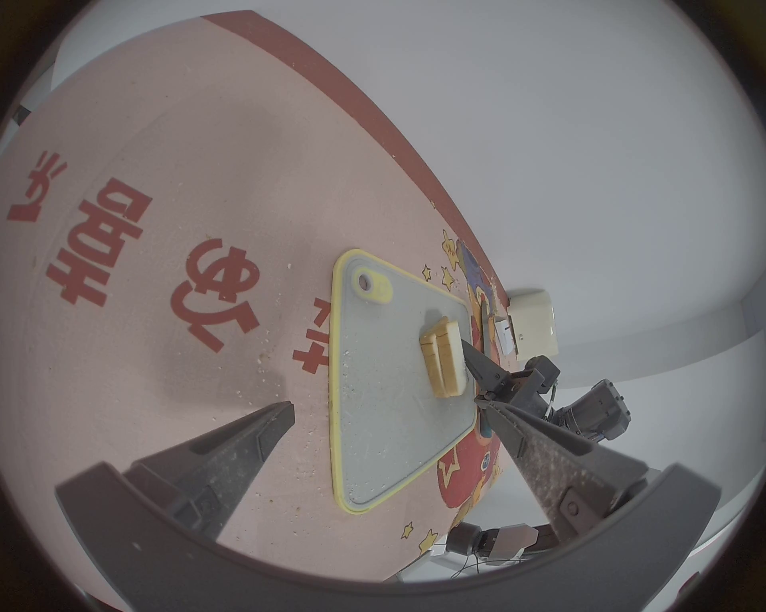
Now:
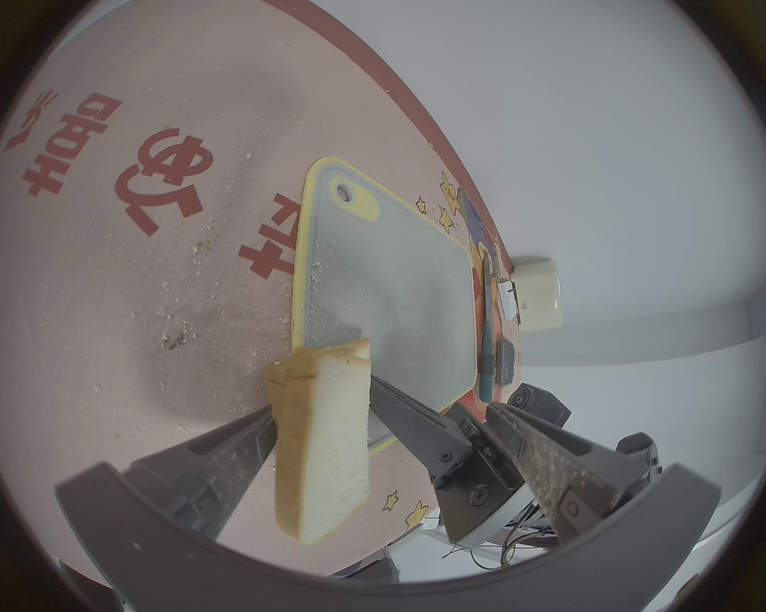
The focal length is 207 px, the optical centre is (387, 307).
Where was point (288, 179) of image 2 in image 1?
[322, 281]
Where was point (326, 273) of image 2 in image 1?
[356, 360]
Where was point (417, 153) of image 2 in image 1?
[422, 219]
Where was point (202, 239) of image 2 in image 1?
[263, 351]
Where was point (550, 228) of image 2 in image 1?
[543, 263]
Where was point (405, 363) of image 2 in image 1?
[416, 418]
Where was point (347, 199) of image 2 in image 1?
[367, 287]
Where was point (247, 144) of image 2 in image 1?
[285, 251]
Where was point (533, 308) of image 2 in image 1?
[530, 337]
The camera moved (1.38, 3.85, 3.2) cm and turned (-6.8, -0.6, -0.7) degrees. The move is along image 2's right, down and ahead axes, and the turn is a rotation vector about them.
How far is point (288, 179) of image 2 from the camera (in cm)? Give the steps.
Match in image 1: (322, 281)
Lens distortion: too large to triangulate
Depth by eye ≈ 9.7 cm
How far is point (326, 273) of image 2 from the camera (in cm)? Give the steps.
Match in image 1: (356, 360)
Lens distortion: small
Without the rotation = (356, 360) rotated by (6.8, 0.6, 0.7) degrees = (358, 334)
Parallax in y = 334 − 273 = 61 px
Pixels from centre = 334 − 307 = 27 px
Depth = (focal length × move down − pixels from centre × move ahead) / parallax = (207 × 3.85 − 27 × 3.2) / 61 = (796.95 − 86.4) / 61 = 710.55 / 61 = 11.6 cm
